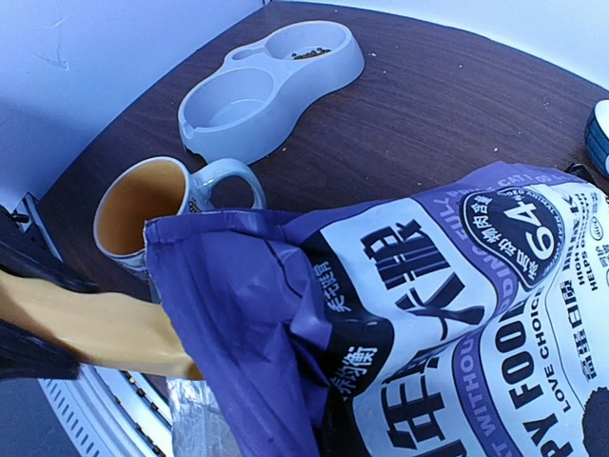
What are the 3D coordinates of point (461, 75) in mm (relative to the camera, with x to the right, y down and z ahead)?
(225, -221, 403)

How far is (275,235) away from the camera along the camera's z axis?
12.5cm

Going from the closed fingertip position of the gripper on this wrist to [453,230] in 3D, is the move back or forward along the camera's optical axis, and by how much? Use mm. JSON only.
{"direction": "forward", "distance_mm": 23}

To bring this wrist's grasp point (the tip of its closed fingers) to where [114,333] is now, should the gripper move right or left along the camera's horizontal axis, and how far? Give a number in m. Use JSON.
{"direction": "left", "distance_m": 0.063}

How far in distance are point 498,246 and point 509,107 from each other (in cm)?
36.1

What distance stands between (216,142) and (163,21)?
1.356 ft

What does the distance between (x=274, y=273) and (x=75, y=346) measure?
7.0 centimetres

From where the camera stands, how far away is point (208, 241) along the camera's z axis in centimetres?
11.3

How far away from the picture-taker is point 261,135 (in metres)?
0.358

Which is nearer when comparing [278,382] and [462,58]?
[278,382]

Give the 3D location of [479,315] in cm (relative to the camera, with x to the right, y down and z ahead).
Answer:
(5.6, 2.9, 9.3)

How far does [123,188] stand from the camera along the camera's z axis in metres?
0.231

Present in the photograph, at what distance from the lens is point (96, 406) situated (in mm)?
246

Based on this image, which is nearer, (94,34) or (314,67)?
(314,67)

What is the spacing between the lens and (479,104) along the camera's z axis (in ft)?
1.206

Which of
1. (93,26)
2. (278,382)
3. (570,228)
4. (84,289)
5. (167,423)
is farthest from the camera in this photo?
(93,26)

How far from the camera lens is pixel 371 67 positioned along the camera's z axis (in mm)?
439

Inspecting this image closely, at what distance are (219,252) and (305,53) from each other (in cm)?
45.7

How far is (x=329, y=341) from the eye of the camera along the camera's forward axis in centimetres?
7.9

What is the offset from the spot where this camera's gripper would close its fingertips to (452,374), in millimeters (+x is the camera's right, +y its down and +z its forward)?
(48, -3, 5)

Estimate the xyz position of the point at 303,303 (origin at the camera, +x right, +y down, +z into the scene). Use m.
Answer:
(-0.002, 0.021, 0.085)

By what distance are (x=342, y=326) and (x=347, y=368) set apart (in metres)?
0.012

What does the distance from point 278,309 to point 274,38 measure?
1.579 feet

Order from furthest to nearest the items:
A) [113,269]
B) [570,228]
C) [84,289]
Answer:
[113,269] → [570,228] → [84,289]

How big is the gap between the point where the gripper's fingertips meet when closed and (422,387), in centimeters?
3.7

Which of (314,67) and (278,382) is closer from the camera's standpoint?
(278,382)

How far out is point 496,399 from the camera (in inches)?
3.59
